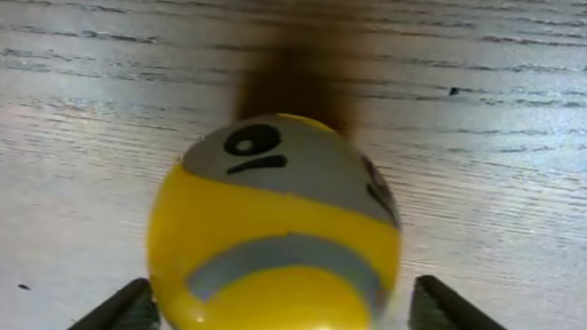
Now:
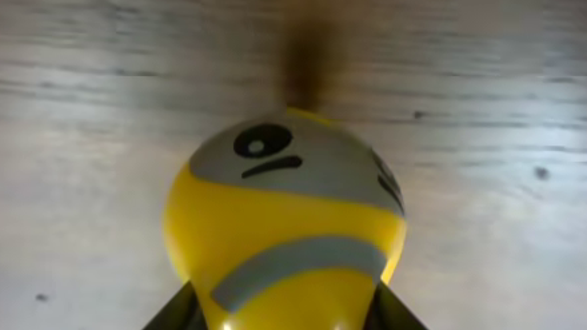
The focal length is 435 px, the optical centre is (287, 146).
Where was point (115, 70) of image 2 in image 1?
[87, 32]
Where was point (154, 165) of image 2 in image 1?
[138, 147]
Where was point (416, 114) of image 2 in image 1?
[451, 90]
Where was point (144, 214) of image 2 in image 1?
[130, 202]
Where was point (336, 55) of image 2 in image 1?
[356, 15]
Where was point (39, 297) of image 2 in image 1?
[20, 286]
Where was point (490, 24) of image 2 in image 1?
out of view
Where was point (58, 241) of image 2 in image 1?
[37, 229]
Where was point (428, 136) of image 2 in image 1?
[463, 117]
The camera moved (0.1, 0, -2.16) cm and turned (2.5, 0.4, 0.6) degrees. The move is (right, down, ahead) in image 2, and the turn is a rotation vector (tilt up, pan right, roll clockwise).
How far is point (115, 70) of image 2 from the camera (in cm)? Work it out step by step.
In image 1: (87, 32)
Lens distortion: small
Corrected for the turn = (87, 32) rotated by (-2.5, -0.4, -0.6) degrees = (84, 54)
Disparity in x = 84 - 115 = -31 px
Pixels from centre = 84 - 287 = -203 px
Depth = (focal length * move right - pixels from centre * move ahead) / disparity = (435 * 0.1 - (-203) * (-2.16)) / (-31) = (43.5 - 438.48) / (-31) = -394.98 / (-31) = 12.7 cm
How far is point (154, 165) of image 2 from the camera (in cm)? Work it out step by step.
In image 1: (138, 147)
Lens distortion: small
Corrected for the turn = (138, 147) rotated by (-2.5, -0.4, -0.6) degrees = (135, 168)
Disparity in x = 135 - 154 = -19 px
Pixels from centre = 135 - 287 = -152 px
Depth = (focal length * move right - pixels from centre * move ahead) / disparity = (435 * 0.1 - (-152) * (-2.16)) / (-19) = (43.5 - 328.32) / (-19) = -284.82 / (-19) = 15.0 cm
